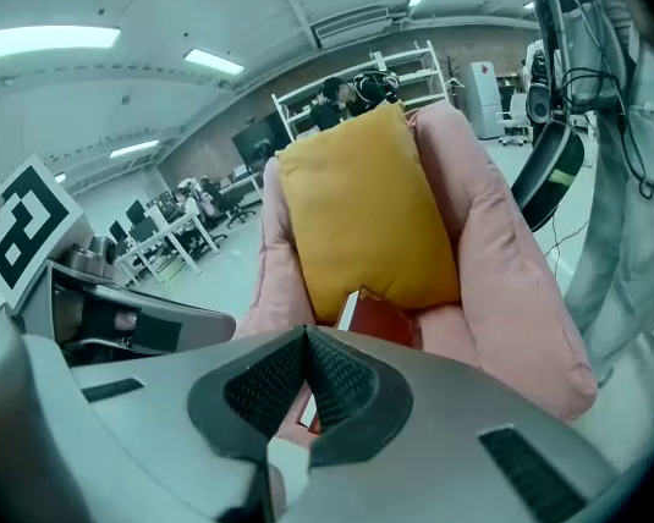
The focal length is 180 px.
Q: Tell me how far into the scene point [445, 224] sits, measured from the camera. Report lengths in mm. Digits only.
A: 404
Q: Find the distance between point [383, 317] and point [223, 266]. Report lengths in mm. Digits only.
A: 2210
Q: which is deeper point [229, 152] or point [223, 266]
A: point [229, 152]
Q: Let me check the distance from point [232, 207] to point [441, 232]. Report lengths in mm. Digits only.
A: 3998
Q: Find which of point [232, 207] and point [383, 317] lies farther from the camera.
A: point [232, 207]
